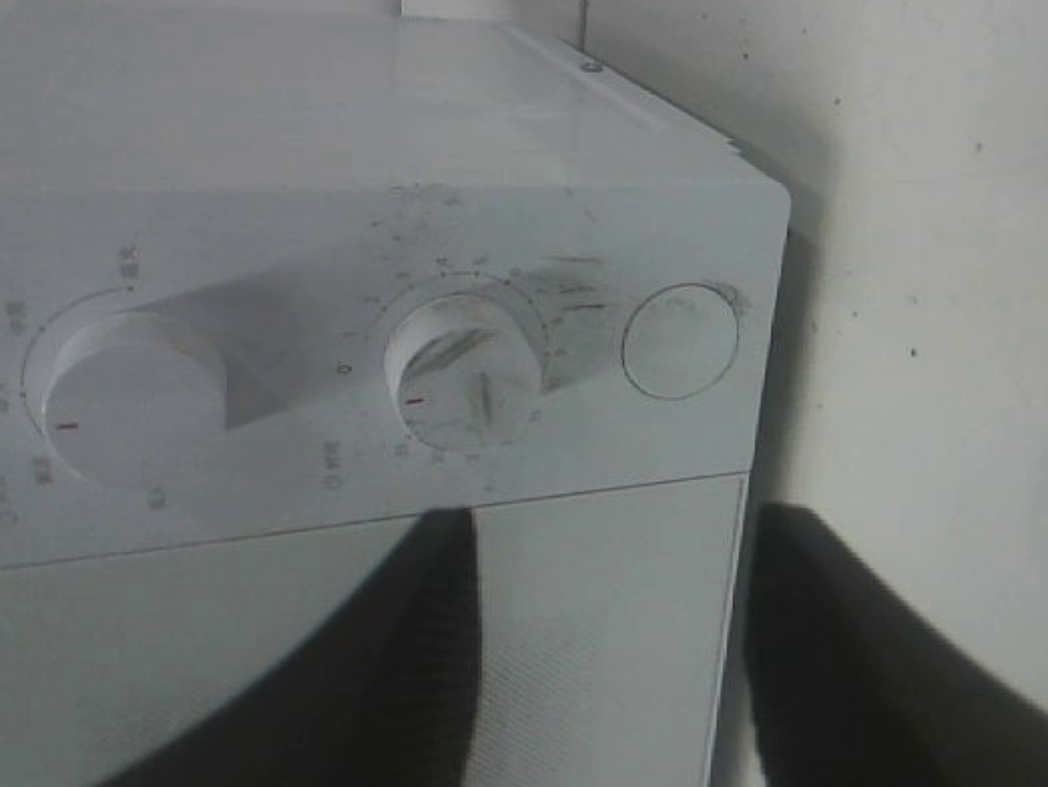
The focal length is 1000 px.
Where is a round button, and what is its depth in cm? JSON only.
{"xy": [681, 338], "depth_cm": 28.0}
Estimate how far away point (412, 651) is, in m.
0.086
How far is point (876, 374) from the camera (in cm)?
27.2
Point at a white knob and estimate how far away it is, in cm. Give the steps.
Position in the image: (133, 408)
Endpoints: (134, 314), (134, 486)
Span in pixels = 486 - 314 = 172 px
Actual span ≈ 3.9 cm
Depth = focal length × actual span / span in pixels = 1000 × 3.9 / 172 = 22.7 cm
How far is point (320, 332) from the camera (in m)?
0.245
